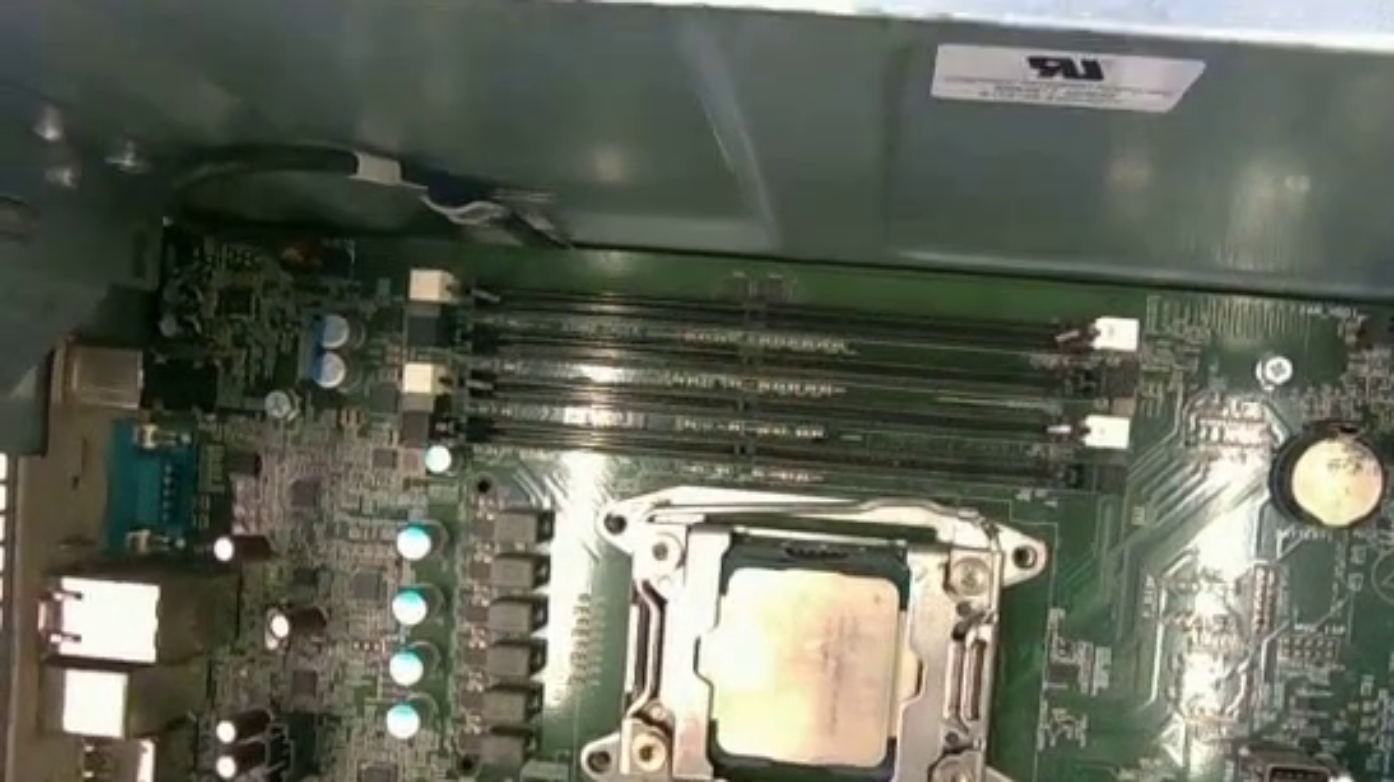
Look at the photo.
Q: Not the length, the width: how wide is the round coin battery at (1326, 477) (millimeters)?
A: Roughly 24 mm.
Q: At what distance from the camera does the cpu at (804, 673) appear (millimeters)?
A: Roughly 228 mm.
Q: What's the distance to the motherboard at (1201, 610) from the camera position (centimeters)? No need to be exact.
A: Roughly 23 cm.
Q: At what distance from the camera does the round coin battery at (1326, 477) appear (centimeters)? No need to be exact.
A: Roughly 22 cm.
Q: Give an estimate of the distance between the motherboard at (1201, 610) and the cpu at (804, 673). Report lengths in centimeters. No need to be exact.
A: Roughly 9 cm.
